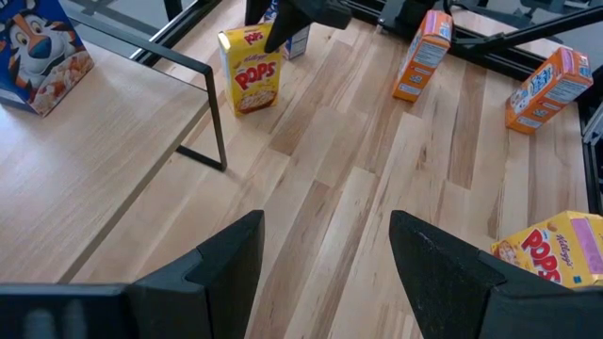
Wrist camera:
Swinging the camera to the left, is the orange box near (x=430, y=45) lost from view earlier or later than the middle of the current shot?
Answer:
earlier
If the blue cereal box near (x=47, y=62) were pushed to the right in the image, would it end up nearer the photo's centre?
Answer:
yes
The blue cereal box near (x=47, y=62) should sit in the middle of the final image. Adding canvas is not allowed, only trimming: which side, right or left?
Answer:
right
